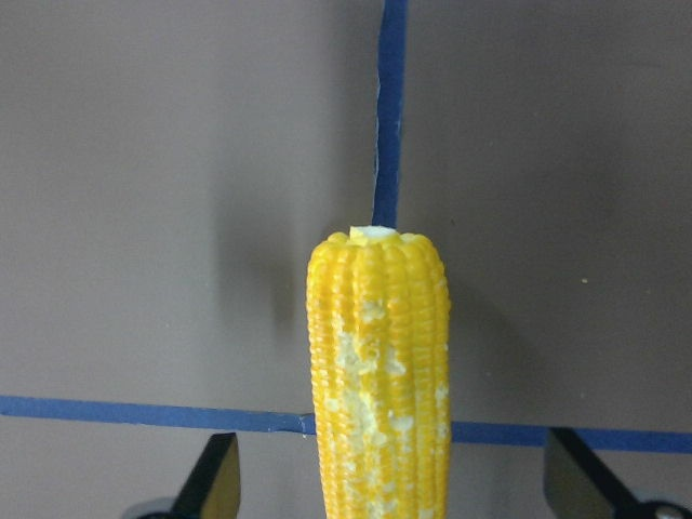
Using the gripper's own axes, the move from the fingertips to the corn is 0 centimetres to the left, 2 centimetres up and 0 centimetres forward.
